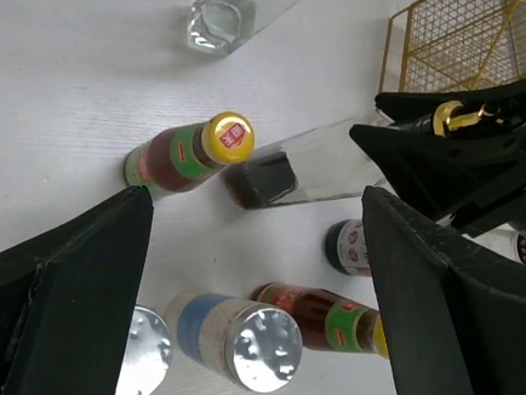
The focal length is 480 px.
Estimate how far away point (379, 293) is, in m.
0.124
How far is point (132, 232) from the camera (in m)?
0.128
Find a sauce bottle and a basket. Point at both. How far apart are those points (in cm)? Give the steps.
Sauce bottle: pixel (335, 324), depth ≈ 37.7 cm
Basket: pixel (456, 39), depth ≈ 72.9 cm
Offset in the image plane ≈ 38.3 cm
Depth offset = 72.9 - 37.7 = 35.2 cm
Distance = sqrt(offset in the image plane^2 + depth offset^2) = sqrt(38.3^2 + 35.2^2) = 52.0 cm
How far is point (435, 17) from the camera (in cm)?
71.2
